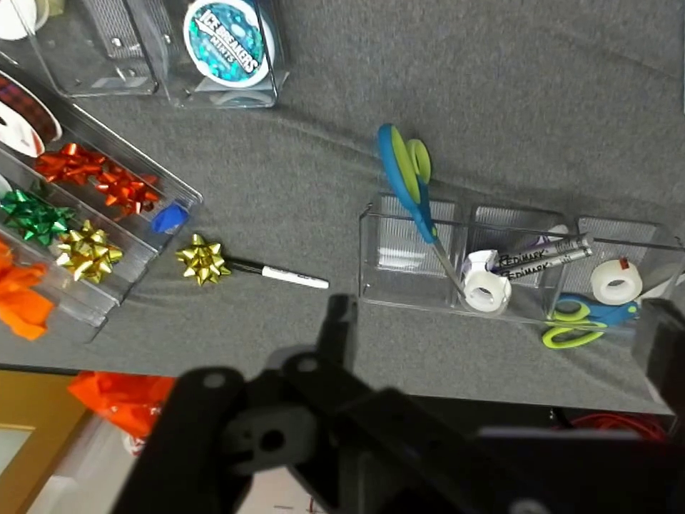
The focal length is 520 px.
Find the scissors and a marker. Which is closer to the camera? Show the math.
Scissors: at (404, 155), depth ≈ 49.7 cm
Marker: at (240, 265), depth ≈ 68.2 cm
Comparison: 49.7 < 68.2
Closer: scissors
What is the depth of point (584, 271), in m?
0.61
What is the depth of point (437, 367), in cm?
77.6
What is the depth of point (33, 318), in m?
0.67
